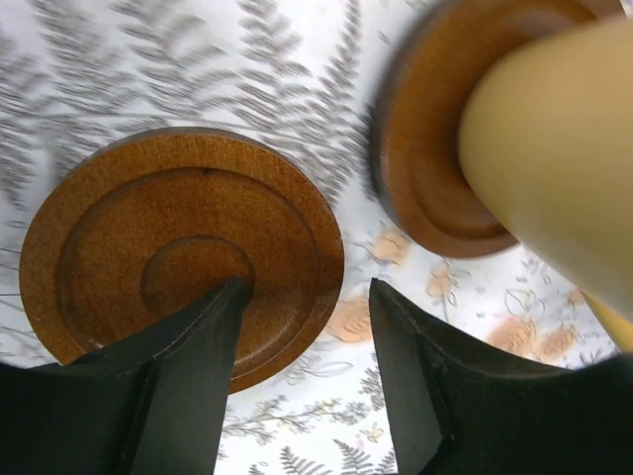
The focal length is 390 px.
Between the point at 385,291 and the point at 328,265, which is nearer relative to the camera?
the point at 385,291

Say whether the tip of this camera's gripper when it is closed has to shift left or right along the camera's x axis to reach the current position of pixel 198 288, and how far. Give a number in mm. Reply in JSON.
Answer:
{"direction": "left", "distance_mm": 39}

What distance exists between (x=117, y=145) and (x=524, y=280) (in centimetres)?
20.1

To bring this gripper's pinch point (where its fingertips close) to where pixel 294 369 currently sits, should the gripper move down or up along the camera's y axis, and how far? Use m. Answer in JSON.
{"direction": "down", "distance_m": 0.043}

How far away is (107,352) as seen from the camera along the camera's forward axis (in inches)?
3.00

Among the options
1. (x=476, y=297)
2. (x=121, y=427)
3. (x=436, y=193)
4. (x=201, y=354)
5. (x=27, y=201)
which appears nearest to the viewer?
(x=121, y=427)

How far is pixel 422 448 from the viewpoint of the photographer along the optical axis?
0.266 ft

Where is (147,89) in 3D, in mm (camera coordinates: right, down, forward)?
(-48, -45, 115)

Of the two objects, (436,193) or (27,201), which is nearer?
(27,201)

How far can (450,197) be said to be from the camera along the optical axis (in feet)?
0.502

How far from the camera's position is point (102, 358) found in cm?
7.1

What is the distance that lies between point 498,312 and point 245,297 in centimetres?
14.4

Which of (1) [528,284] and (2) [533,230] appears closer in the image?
(2) [533,230]

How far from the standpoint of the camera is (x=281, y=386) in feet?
0.614

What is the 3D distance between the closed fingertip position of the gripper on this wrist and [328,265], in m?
0.013

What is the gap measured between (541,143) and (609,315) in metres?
0.078

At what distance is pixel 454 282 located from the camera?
19.1cm

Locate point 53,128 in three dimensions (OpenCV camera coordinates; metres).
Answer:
(-0.075, -0.033, 0.112)

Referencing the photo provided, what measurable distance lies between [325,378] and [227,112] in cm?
13.5

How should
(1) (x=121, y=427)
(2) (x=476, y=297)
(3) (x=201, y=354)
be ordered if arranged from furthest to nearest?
(2) (x=476, y=297) → (3) (x=201, y=354) → (1) (x=121, y=427)

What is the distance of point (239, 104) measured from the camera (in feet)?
0.409

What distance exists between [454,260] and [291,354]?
8.8 centimetres

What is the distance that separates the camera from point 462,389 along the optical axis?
0.199 ft

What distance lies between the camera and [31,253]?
0.394ft

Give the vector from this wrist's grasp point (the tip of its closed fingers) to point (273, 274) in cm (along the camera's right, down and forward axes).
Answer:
(-1.2, -0.5, -0.1)

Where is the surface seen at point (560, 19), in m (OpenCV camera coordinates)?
(0.086, -0.076, 0.132)
